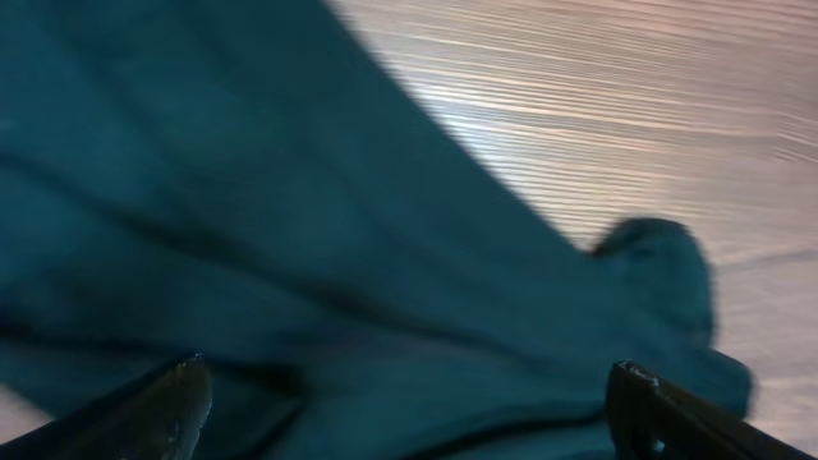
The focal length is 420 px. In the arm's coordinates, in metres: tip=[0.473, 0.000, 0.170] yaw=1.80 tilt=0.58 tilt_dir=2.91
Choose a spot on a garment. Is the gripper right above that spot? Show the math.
Garment: at (253, 221)
Going straight down, the gripper lands at: (331, 299)
Offset right in the picture ≈ -0.047 m
Offset up in the picture ≈ 0.048 m
Picture right, in the arm's axes = (cos(yaw), sin(yaw)) = (cos(1.80), sin(1.80)) = (-0.227, 0.974)
Picture up, in the arm's axes = (-sin(yaw), cos(yaw)) = (-0.974, -0.227)
Move = offset right × picture right + offset up × picture up = -0.047 × (-0.227, 0.974) + 0.048 × (-0.974, -0.227) = (-0.036, -0.057) m
Target = tip + move = (0.473, 0.000) + (-0.036, -0.057) = (0.437, -0.057) m
Length of the move = √((-0.036)² + (-0.057)²) = 0.067 m
Lined up (within 0.02 m)? 0.067 ≥ 0.02, so no
